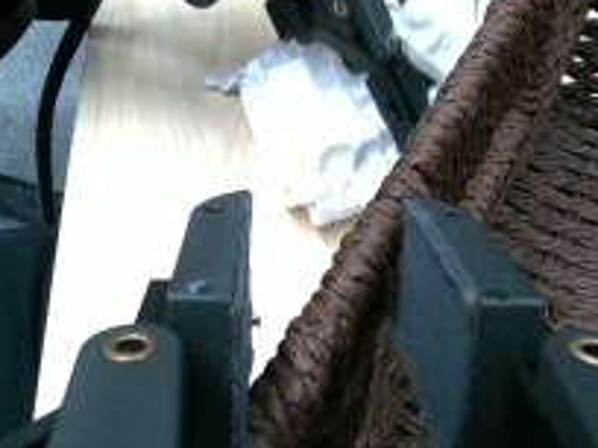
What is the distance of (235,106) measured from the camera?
0.982 ft

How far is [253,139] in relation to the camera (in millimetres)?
284

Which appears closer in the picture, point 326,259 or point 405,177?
point 405,177

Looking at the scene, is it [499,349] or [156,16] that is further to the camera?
[156,16]

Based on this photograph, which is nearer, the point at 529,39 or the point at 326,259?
the point at 529,39

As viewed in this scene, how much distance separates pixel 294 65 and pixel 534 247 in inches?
4.47

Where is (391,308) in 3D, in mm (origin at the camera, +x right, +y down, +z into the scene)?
(16, 15, 114)

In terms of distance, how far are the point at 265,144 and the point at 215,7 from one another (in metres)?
0.137

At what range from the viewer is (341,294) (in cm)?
9.6

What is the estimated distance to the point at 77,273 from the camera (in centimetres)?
24.2

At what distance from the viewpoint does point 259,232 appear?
252 mm

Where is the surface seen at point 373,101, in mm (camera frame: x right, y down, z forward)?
(26, -43, 224)

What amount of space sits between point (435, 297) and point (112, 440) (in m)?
0.046

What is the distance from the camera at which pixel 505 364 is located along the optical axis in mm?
75

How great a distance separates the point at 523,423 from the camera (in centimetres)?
7.2

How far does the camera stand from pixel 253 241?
0.821ft

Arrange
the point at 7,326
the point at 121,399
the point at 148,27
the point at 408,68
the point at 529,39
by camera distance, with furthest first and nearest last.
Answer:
the point at 148,27
the point at 7,326
the point at 408,68
the point at 529,39
the point at 121,399

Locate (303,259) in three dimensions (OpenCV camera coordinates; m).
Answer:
(0.001, 0.013, 0.244)

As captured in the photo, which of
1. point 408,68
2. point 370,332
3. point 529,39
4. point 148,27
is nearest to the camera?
point 370,332

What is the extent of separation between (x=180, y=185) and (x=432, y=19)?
0.124 m

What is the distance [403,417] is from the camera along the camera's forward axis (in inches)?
7.81

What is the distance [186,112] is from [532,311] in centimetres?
24.6
